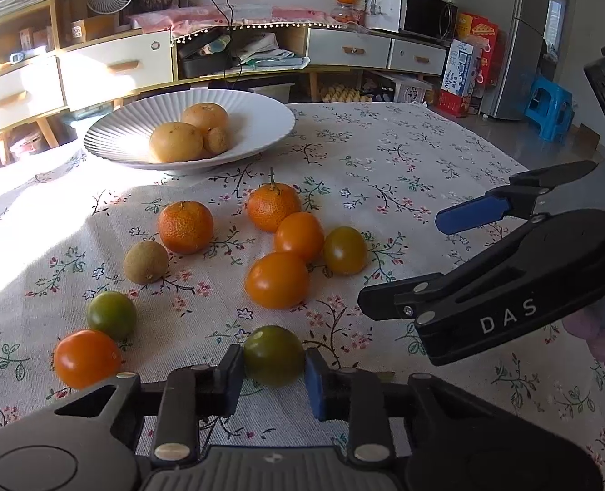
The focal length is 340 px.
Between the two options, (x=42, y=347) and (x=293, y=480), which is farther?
(x=42, y=347)

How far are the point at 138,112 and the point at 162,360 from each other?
1.001 feet

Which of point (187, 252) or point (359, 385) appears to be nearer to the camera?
point (359, 385)

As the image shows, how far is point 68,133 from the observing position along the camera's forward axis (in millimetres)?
981

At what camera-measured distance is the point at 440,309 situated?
4.04 inches

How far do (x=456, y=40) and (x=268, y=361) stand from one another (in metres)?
2.025

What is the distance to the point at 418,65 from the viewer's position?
1.545 metres

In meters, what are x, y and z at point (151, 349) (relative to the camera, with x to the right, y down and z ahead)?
(-0.078, 0.053, 0.156)

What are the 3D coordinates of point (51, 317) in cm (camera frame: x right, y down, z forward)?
(-14.7, 4.0, 15.5)

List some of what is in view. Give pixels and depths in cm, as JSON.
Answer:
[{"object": "dark green tomato", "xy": [273, 355], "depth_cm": 13.4}]

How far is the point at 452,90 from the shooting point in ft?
5.459

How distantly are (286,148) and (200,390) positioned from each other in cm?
28.5

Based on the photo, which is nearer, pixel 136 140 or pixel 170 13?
pixel 136 140

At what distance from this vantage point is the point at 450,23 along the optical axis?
143.6 cm

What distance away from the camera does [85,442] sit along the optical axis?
5.0 centimetres

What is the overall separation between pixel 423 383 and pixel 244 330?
0.351ft

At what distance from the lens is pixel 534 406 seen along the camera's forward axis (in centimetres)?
14.6

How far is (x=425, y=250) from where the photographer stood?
23.8cm
